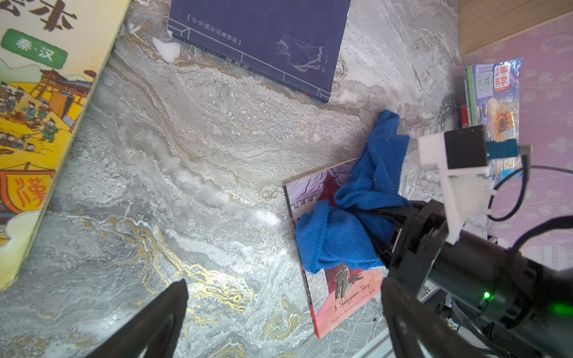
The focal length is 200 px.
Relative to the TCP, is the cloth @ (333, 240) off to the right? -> yep
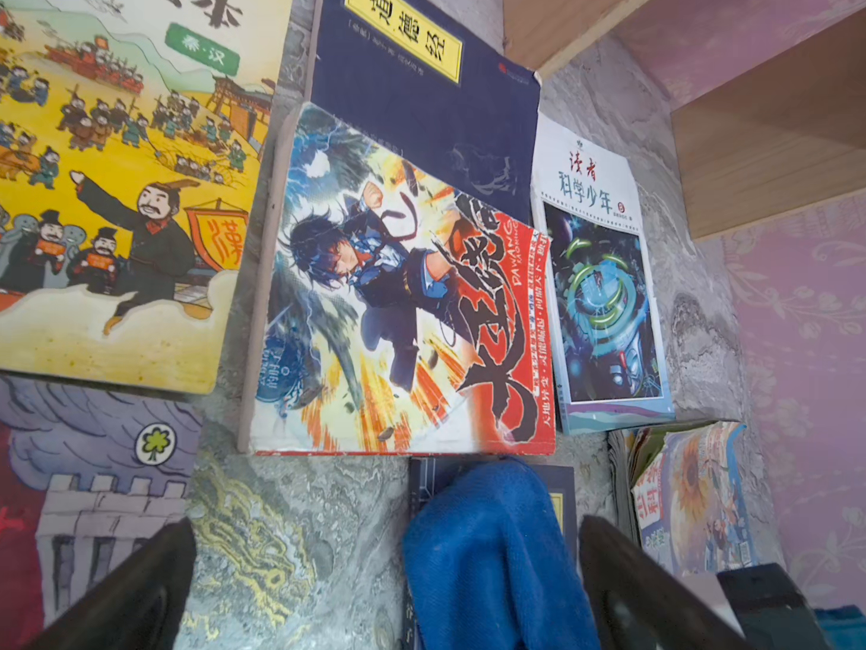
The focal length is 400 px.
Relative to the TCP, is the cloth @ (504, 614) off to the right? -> yep
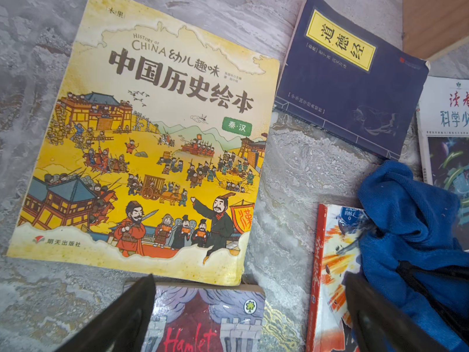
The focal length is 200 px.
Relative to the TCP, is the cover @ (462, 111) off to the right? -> yep
